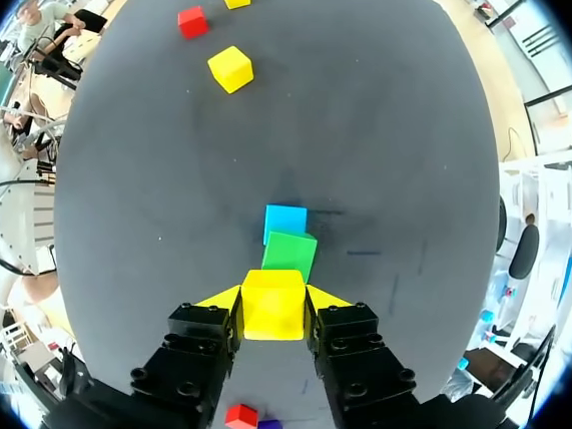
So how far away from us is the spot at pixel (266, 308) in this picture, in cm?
9.2 cm.
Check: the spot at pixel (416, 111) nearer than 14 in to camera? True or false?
True.
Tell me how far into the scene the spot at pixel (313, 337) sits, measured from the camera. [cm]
7.7 cm.
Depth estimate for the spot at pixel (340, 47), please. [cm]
18.0 cm.
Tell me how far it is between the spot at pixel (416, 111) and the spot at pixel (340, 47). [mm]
114 mm.
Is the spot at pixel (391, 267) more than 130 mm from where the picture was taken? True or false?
True.
